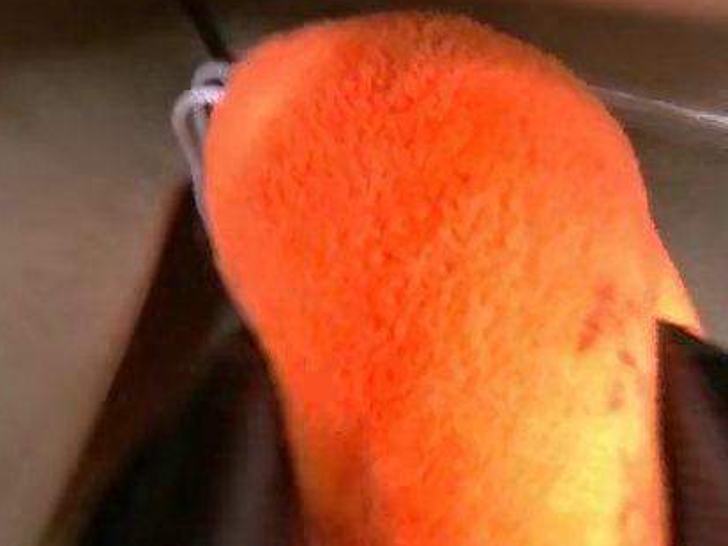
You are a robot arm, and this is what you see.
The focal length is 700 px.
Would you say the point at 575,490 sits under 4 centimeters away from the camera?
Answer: nope
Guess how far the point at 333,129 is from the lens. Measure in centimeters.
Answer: Somewhere near 7.6 centimeters.
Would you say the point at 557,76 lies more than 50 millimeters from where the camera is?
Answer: yep
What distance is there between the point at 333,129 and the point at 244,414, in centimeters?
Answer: Looks like 3.2 centimeters.
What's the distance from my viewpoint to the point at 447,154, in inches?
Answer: Around 2.8 inches.
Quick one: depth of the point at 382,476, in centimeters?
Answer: Around 7.1 centimeters.
